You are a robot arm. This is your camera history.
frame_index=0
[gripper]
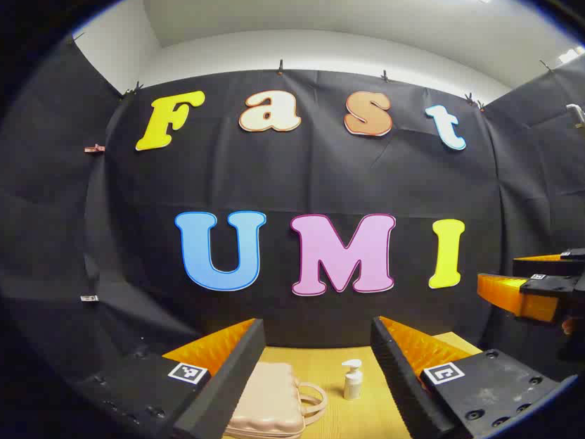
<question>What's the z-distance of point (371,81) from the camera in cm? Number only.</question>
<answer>83.7</answer>
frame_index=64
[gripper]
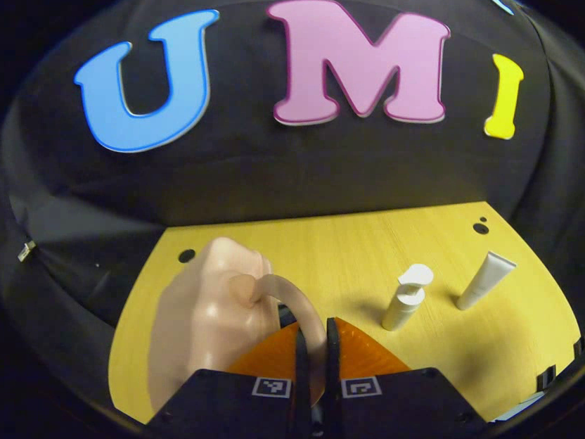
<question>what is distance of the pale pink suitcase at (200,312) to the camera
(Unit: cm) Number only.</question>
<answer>12.8</answer>
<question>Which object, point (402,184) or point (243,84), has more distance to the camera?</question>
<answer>point (402,184)</answer>
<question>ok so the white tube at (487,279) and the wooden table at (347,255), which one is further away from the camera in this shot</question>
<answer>wooden table</answer>
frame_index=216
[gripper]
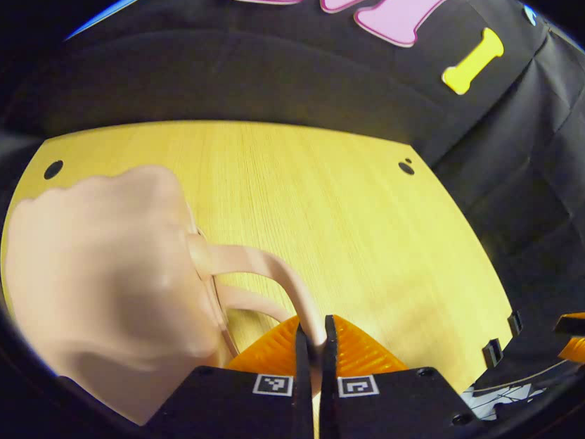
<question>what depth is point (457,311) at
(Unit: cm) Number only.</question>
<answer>33.6</answer>
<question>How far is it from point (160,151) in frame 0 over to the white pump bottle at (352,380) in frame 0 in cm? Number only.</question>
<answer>109.5</answer>
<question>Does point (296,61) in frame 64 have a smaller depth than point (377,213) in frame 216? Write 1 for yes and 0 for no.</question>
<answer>1</answer>
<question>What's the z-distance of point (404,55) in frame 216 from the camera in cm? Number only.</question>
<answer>29.3</answer>
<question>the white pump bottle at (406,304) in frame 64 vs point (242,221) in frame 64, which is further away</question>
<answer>point (242,221) in frame 64</answer>
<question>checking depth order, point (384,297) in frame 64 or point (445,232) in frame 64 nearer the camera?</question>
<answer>point (384,297) in frame 64</answer>
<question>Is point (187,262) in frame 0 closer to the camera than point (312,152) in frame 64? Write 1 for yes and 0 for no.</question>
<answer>0</answer>
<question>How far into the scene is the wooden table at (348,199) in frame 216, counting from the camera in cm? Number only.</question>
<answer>42.2</answer>
